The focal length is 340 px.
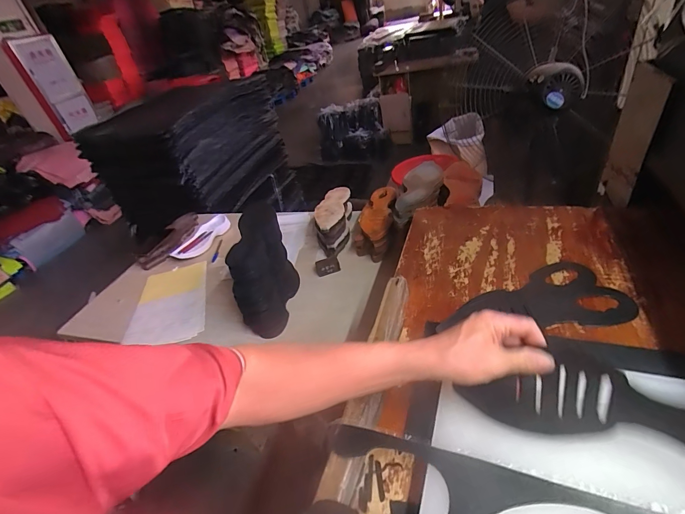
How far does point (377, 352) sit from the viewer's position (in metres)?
0.369

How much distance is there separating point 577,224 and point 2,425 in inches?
31.97

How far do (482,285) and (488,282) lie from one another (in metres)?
0.013

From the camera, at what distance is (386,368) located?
0.365 meters

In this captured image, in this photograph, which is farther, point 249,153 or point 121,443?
point 249,153

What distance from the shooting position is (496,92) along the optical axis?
1.218m

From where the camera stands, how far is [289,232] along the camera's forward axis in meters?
1.233

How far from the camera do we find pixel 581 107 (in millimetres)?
1195

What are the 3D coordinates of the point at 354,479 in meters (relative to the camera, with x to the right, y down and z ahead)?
(0.014, 0.260, 0.398)

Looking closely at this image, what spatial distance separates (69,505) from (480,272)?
0.602 meters

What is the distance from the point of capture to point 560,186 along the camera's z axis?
128.4 cm

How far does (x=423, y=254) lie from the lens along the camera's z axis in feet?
2.287

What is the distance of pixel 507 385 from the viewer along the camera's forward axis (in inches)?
15.16

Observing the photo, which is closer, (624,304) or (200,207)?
(624,304)

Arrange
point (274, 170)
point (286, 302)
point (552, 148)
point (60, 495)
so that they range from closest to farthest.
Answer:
point (60, 495) → point (286, 302) → point (552, 148) → point (274, 170)

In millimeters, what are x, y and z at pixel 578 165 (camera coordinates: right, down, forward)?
(846, -326, 1217)

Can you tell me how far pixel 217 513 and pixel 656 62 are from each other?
177.5 cm

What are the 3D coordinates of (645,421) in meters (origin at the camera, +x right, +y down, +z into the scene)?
(0.298, 0.162, 0.334)

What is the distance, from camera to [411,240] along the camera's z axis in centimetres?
74.5

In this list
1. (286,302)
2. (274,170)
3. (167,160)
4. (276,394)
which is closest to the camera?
(276,394)

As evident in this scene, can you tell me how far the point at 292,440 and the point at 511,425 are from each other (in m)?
1.194

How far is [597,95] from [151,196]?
190.5 cm

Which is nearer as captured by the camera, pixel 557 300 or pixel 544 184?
pixel 557 300
